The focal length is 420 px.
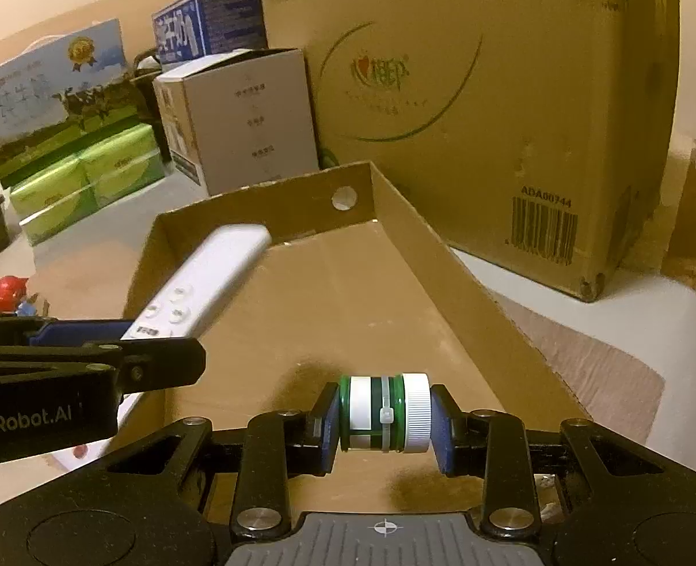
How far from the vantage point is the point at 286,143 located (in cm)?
43.5

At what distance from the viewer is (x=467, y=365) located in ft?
0.865

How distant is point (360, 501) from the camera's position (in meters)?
0.203

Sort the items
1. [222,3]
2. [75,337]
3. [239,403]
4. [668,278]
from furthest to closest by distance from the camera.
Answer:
[222,3] → [668,278] → [239,403] → [75,337]

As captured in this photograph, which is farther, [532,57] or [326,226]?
[326,226]

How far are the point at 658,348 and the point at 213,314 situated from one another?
0.284 metres

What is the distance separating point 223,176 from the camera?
0.409 metres

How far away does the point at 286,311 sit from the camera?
336 millimetres

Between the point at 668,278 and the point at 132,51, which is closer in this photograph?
the point at 668,278

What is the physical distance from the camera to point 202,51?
461 millimetres

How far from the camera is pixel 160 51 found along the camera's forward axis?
578mm

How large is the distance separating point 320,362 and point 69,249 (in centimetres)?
44.3

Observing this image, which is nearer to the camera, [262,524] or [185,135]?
[262,524]

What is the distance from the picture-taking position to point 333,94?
400mm

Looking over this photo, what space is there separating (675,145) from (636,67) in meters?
0.500

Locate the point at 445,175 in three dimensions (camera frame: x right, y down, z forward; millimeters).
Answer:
(79, -89, 343)

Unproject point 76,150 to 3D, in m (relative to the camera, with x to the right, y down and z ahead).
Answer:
(-0.456, -0.219, 0.590)

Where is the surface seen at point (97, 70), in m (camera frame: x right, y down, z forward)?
(-0.416, -0.344, 0.555)

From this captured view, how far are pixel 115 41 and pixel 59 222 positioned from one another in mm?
305

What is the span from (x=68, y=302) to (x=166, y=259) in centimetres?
15.2

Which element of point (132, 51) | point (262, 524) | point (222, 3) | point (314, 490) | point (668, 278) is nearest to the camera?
point (262, 524)

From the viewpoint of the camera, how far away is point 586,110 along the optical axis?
22.2cm

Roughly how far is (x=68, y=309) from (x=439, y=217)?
15.34 inches
